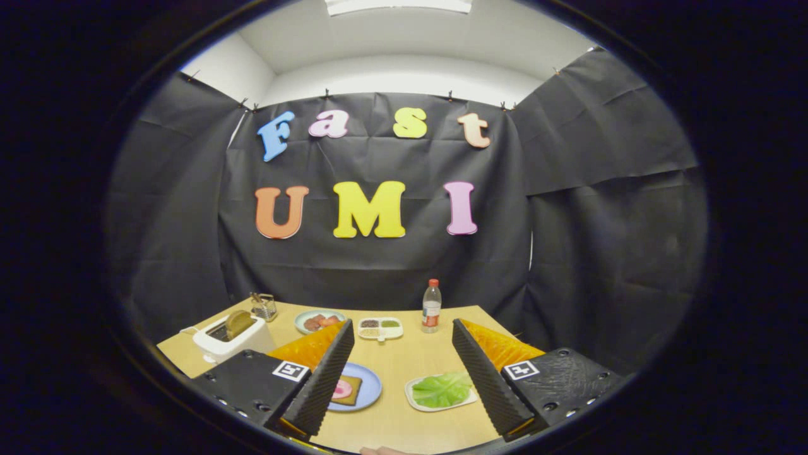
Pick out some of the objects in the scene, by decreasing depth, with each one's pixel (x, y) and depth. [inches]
- orange letter: [473, 125], 40.1 in
- yellow letter: [384, 205], 39.2 in
- yellow letter: [409, 124], 39.2 in
- orange letter: [265, 224], 34.3 in
- plastic bottle: [432, 298], 25.2 in
- white divided sauce dish: [380, 333], 23.9 in

